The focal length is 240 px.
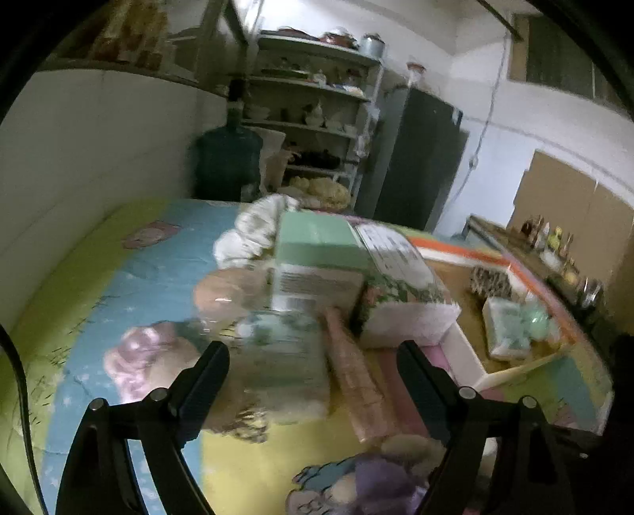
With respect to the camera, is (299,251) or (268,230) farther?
(268,230)

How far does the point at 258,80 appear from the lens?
1326 mm

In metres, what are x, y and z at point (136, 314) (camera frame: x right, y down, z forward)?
(-0.154, 0.033, 0.167)

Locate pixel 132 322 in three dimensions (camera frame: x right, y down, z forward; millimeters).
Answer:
(-154, 39, 160)

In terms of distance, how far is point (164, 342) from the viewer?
0.12 meters

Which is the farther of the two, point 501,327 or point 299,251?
point 501,327

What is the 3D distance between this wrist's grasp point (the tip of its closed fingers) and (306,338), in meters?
0.03

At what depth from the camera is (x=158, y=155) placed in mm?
464

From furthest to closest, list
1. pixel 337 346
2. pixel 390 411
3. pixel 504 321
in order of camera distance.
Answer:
pixel 504 321 → pixel 337 346 → pixel 390 411

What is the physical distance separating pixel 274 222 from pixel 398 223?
6.677 ft

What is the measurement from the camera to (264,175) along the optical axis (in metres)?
1.23

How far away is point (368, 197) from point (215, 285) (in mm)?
2050

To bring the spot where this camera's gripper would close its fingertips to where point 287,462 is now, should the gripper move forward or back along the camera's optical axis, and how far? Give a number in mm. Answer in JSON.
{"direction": "back", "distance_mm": 20}

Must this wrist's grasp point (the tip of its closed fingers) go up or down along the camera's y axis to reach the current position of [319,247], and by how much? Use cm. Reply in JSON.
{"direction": "up", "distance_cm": 5.6}

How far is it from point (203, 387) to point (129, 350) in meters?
0.08

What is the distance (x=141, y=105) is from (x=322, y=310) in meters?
0.53

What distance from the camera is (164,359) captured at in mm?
111

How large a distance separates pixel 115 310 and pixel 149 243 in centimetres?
11.9

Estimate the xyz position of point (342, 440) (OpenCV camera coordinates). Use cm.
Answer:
(1.7, 10.3, 12.7)

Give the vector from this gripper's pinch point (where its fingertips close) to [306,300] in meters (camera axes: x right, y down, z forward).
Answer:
(-0.006, -0.018, 0.045)

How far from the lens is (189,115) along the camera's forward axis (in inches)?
23.25

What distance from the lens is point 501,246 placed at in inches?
35.34

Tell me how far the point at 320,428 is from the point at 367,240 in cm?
16.6

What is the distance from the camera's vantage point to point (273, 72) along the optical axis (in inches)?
51.26

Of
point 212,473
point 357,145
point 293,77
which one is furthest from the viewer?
point 357,145

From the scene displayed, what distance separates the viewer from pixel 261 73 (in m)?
1.29

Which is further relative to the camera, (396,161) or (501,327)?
(396,161)
